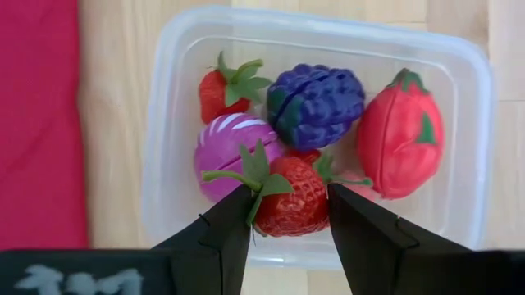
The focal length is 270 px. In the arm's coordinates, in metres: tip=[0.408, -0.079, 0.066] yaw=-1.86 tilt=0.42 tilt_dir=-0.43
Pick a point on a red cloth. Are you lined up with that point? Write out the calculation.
Red cloth: at (43, 203)
Spot straight below the gripper: (289, 193)
Offset right in the image ~ -0.146 m
Offset up in the image ~ -0.013 m
Image right, in the arm's axes = (cos(yaw), sin(yaw)) = (cos(-1.86), sin(-1.86)) = (-0.285, -0.958)
Image up, in the arm's axes = (-sin(yaw), cos(yaw)) = (0.958, -0.285)
Move = offset right * image right + offset up * image up = -0.146 * (-0.285, -0.958) + (-0.013) * (0.958, -0.285) = (0.029, 0.144) m
Goal = tip + move = (0.408, -0.079) + (0.029, 0.144) = (0.437, 0.065) m
Distance to move = sqrt(0.029**2 + 0.144**2) = 0.147 m
Lined up (within 0.02 m)? 0.147 >= 0.02, so no
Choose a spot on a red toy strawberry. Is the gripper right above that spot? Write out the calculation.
Red toy strawberry: at (228, 86)
Spot straight below the gripper: (289, 193)
Offset right in the image ~ -0.028 m
Offset up in the image ~ 0.054 m
Image right, in the arm's axes = (cos(yaw), sin(yaw)) = (cos(-1.86), sin(-1.86)) = (-0.285, -0.958)
Image up, in the arm's axes = (-sin(yaw), cos(yaw)) = (0.958, -0.285)
Move = offset right * image right + offset up * image up = -0.028 * (-0.285, -0.958) + 0.054 * (0.958, -0.285) = (0.060, 0.011) m
Goal = tip + move = (0.408, -0.079) + (0.060, 0.011) = (0.468, -0.068) m
Distance to move = sqrt(0.060**2 + 0.011**2) = 0.061 m
Lined up (within 0.02 m)? 0.061 >= 0.02, so no
